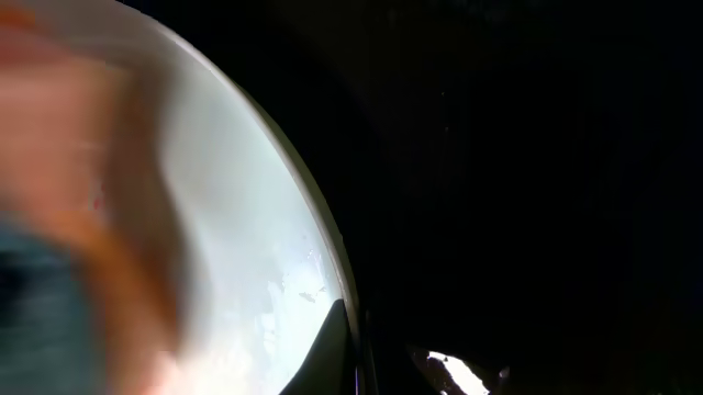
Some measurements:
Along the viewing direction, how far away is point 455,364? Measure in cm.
Roughly 9.2 centimeters
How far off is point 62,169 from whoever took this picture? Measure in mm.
Roughly 131 millimeters
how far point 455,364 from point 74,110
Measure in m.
Roughly 0.148 meters
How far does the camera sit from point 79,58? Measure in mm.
Roughly 116 millimeters
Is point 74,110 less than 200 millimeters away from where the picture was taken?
Yes
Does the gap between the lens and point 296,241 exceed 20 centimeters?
No
